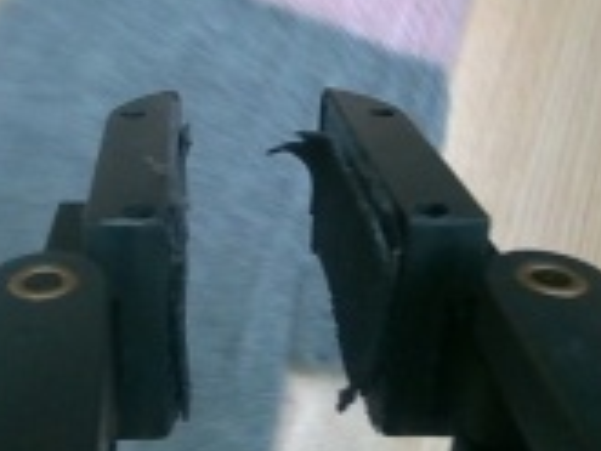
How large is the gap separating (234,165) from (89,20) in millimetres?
39

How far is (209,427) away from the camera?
145 mm

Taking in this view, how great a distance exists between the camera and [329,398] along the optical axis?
0.163m

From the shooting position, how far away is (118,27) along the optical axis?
146mm

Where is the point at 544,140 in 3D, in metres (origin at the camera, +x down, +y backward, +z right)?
(-0.020, -0.192, 0.056)

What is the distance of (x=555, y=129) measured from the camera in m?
0.194

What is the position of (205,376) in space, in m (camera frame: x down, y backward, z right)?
(0.028, -0.146, -0.018)

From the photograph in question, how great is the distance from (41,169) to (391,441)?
0.089m

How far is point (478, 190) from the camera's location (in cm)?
18.4

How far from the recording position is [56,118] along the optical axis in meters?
0.141

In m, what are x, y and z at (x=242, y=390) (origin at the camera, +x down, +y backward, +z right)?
(0.030, -0.148, -0.011)

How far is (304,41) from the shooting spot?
0.158 m

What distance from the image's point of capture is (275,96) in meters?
0.155

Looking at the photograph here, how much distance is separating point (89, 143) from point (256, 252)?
38 mm

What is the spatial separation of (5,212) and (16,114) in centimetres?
1.8

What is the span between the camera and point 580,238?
0.628 ft
